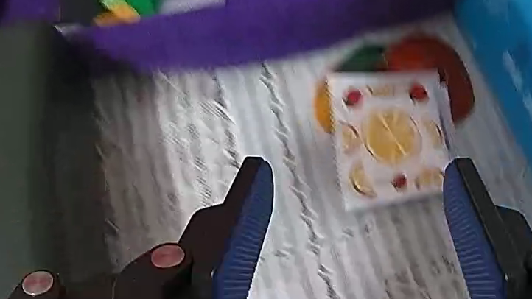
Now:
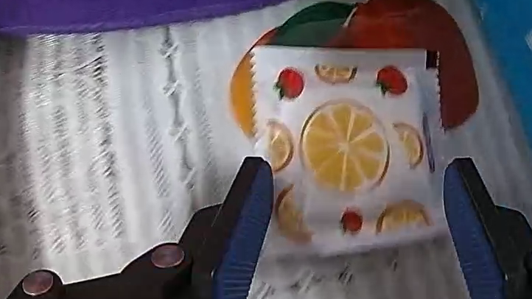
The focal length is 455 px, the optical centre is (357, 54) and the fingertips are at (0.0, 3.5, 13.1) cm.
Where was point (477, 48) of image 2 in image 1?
[471, 67]
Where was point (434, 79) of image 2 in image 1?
[444, 90]
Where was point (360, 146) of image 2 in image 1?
[402, 135]
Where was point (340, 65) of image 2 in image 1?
[383, 84]
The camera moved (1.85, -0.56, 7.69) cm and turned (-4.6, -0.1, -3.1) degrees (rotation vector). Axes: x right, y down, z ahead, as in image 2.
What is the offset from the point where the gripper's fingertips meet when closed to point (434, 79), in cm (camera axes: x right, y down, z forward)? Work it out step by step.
Same point in image 1: (444, 90)
Lens distortion: too large to triangulate
Depth by eye ≈ 15.3 cm
Right of the camera = (x - centre x) * depth / focal length = (434 - 357) * 15.3 / 455 = 2.6 cm
Down from the camera = (y - centre y) * depth / focal length = (79 - 54) * 15.3 / 455 = 0.8 cm
Offset = (right, down, depth) - fingertips = (2.6, 0.8, 15.3) - (0.0, 3.5, 13.1) = (2.6, -2.7, 2.2) cm
Would the fingertips close on that exact spot? no
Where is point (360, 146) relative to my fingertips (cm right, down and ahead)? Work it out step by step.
Same point in image 1: (402, 135)
Lens distortion: small
With the camera's turn undone = (402, 135) rotated by (4.6, 0.1, 3.1) degrees = (399, 100)
Disparity in y = 100 - 146 = -46 px
Pixels from centre = 100 - 54 = 46 px
Depth = (focal length * move down - pixels from centre * move ahead) / disparity = (455 * (-0.56) - 46 * 7.69) / (-46) = (-254.8 - 353.74) / (-46) = -608.54 / (-46) = 13.2 cm
Right of the camera = (x - centre x) * depth / focal length = (360 - 357) * 13.2 / 455 = 0.1 cm
Down from the camera = (y - centre y) * depth / focal length = (146 - 54) * 13.2 / 455 = 2.7 cm
Offset = (right, down, depth) - fingertips = (0.1, 2.7, 13.2) - (0.0, 3.5, 13.1) = (0.1, -0.8, 0.1) cm
Would the fingertips close on that exact spot? yes
